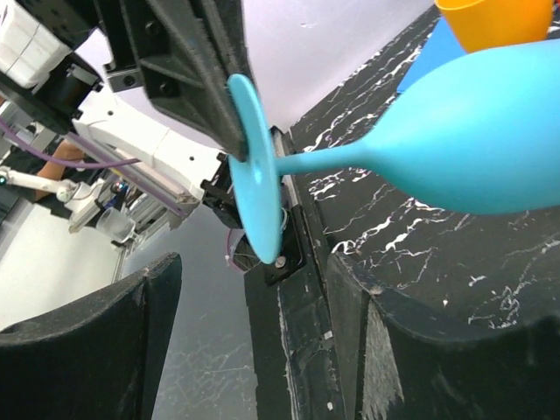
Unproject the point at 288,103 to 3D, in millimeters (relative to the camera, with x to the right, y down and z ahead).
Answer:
(17, -220, 789)

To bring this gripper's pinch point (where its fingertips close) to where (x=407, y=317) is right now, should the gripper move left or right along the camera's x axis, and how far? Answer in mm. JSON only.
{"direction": "right", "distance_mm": 38}

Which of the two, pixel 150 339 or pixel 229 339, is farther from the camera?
pixel 229 339

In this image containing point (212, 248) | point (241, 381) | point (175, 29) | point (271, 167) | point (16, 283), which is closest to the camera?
point (271, 167)

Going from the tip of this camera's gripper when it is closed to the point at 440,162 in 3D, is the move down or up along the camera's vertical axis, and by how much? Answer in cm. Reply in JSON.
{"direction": "up", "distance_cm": 3.5}

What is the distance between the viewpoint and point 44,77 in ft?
1.45

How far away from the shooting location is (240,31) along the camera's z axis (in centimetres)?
16.2

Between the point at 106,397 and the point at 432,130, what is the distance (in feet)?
0.40

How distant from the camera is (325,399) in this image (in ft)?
1.28

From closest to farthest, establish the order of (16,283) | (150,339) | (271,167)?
(150,339), (271,167), (16,283)

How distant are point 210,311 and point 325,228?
234 mm

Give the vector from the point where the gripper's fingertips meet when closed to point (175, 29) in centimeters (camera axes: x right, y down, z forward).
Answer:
(-3.2, -9.3, 0.6)

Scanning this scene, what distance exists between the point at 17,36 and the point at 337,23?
0.53 m

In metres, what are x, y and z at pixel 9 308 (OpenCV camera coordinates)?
(-1.519, 0.552, 2.068)

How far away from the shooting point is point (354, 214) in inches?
20.25

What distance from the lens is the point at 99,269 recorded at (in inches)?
103.34

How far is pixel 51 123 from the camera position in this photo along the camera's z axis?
0.47 metres

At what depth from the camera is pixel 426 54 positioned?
0.60 metres

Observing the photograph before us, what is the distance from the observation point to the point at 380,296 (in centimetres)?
9.6

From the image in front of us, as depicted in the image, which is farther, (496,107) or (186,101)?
(186,101)

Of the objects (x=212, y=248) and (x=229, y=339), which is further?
(x=212, y=248)

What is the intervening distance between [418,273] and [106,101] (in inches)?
17.21

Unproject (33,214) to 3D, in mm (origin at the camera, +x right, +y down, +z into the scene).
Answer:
(-1654, 32, 2493)

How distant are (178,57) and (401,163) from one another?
11.6 centimetres

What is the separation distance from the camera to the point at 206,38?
157 mm

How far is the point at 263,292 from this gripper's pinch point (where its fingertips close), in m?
0.41

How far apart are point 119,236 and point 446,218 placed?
31.75 inches
